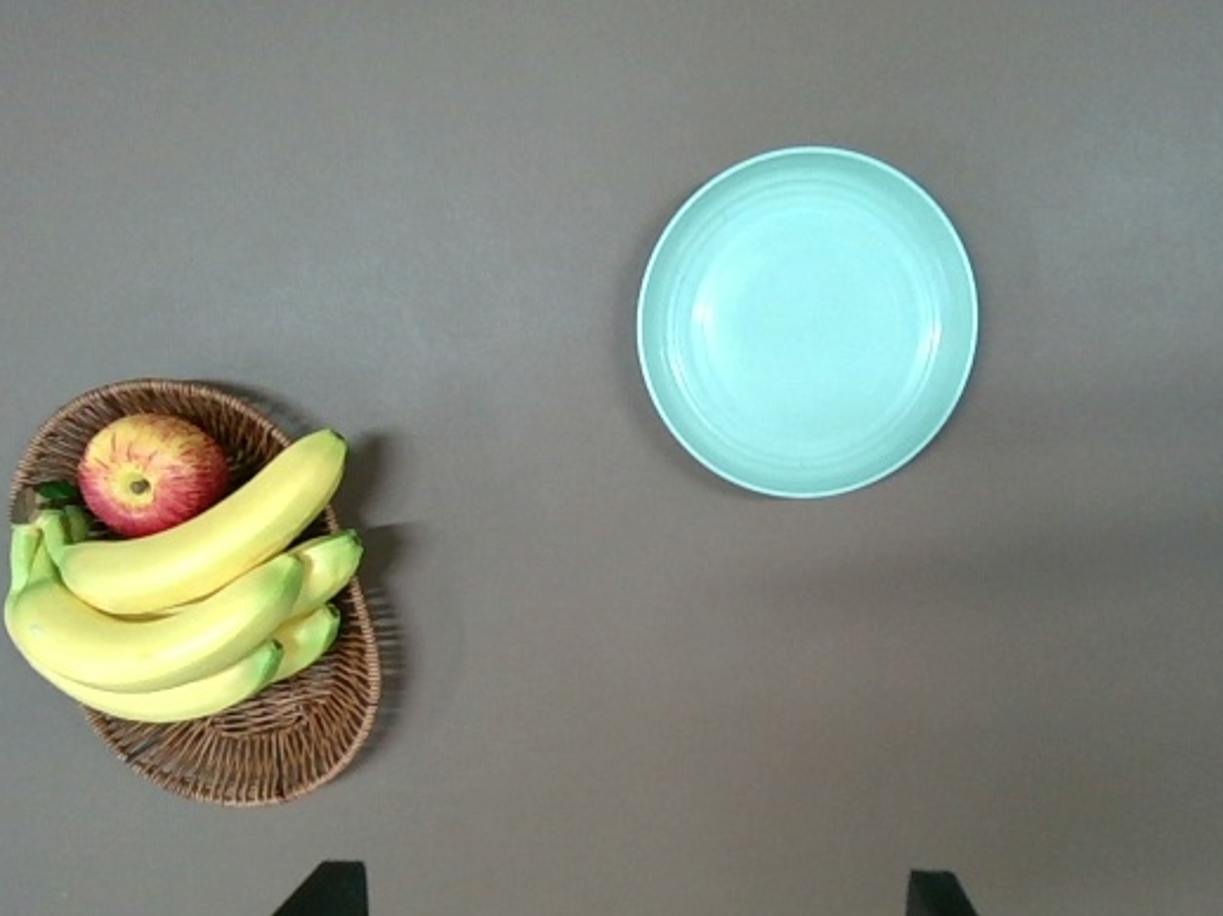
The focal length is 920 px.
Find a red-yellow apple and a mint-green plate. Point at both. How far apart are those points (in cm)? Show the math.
Red-yellow apple: at (152, 470), depth ~ 50.9 cm
Mint-green plate: at (808, 305), depth ~ 54.8 cm
Difference across the image ~ 38.6 cm
Depth difference = 54.8 - 50.9 = 3.9 cm
Distance = sqrt(difference across the image**2 + depth difference**2) = sqrt(38.6**2 + 3.9**2) = 38.8 cm
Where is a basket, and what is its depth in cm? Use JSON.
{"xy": [277, 744], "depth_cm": 60.7}
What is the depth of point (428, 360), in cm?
55.9
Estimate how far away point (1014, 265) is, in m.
0.545
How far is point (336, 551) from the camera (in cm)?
53.2
